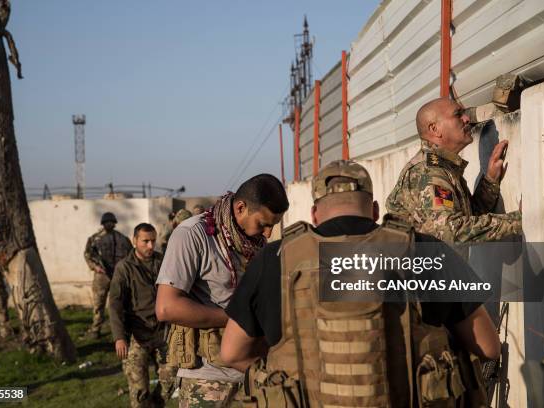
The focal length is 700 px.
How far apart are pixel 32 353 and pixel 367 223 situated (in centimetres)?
780

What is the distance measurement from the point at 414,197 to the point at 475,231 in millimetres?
363

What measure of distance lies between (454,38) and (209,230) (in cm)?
213

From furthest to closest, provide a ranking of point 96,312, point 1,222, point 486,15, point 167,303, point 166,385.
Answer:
point 96,312
point 1,222
point 166,385
point 486,15
point 167,303

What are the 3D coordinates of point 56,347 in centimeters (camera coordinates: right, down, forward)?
(-277, 184, 902)

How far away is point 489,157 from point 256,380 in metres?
2.14

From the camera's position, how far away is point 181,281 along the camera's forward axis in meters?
3.33

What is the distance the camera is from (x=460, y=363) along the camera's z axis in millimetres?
2392

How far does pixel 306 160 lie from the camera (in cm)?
1024

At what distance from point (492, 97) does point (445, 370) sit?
2.14 metres

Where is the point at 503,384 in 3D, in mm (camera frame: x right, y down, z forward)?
(1251, 976, 3821)

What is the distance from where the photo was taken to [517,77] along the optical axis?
3651mm

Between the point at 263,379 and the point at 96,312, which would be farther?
the point at 96,312

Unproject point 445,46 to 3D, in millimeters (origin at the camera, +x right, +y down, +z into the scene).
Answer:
(1111, -1008, 4521)

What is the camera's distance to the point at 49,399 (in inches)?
284

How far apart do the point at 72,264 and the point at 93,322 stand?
442cm

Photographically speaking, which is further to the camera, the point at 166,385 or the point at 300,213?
the point at 300,213

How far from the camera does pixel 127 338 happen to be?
5.87 meters

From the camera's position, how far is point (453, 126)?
12.3 feet

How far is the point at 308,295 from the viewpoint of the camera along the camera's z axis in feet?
7.47

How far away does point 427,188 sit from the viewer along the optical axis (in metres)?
3.52

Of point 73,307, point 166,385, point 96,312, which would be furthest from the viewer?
point 73,307

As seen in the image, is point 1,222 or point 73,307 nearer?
point 1,222
